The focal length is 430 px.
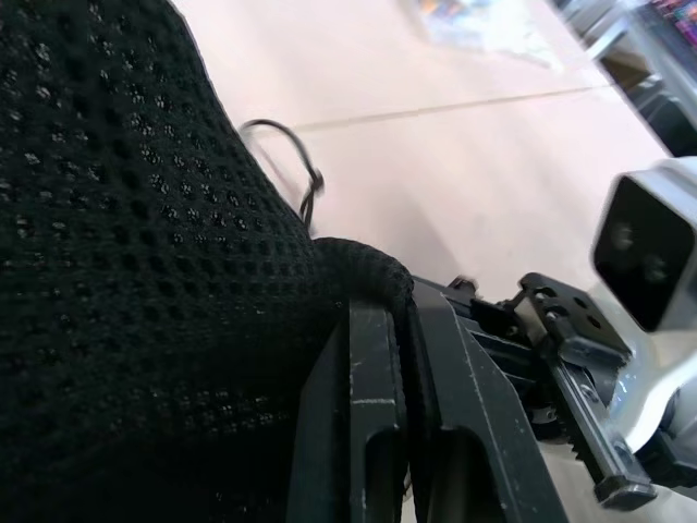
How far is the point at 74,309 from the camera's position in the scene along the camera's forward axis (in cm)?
6.7

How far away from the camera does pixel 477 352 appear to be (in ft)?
0.232

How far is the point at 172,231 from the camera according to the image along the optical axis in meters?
0.074

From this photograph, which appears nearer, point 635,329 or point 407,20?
point 635,329

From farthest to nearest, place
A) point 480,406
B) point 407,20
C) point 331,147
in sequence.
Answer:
point 407,20 > point 331,147 > point 480,406

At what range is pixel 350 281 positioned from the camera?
0.090 metres

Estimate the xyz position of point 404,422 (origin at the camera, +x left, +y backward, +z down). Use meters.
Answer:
(-0.008, -0.060, 0.022)

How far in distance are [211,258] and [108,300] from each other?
0.059 feet

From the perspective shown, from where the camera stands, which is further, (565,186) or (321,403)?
(565,186)

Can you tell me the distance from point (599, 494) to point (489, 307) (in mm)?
63

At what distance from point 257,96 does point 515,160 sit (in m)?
0.226

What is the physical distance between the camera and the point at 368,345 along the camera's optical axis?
6.9 cm

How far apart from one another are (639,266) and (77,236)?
0.145m

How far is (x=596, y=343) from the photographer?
131 mm

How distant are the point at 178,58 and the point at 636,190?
0.130m

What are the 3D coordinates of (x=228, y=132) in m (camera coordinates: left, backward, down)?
(0.025, -0.089, -0.027)

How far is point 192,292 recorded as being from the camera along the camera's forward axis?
2.96 inches

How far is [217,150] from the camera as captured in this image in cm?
8.3

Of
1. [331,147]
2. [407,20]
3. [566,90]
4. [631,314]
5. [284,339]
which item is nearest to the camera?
[284,339]

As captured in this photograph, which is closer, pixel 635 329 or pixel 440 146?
pixel 635 329

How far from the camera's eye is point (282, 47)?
10.67 inches

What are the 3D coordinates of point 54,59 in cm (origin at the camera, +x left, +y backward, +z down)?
(4.8, -6.9, -3.3)

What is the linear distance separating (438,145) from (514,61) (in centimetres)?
24.0
